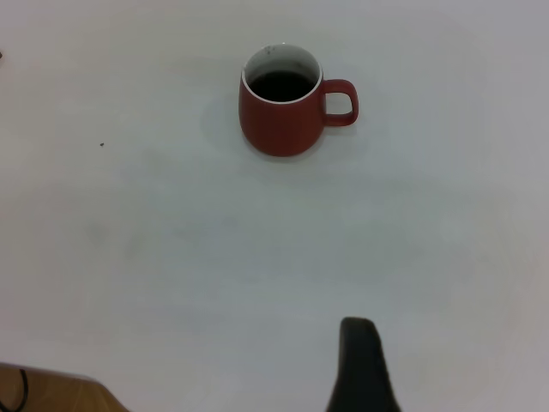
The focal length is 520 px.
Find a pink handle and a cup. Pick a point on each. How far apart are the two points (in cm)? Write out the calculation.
Pink handle: at (332, 86), depth ≈ 53.9 cm
Cup: at (280, 128), depth ≈ 52.9 cm
Difference across the image ≈ 6.9 cm
Depth difference = 53.9 - 52.9 = 1.0 cm
Total distance = √(difference across the image² + depth difference²) = √(6.9² + 1.0²) = 7.0 cm
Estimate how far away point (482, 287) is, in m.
0.50
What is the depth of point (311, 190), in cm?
55.4
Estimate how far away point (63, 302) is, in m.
0.49
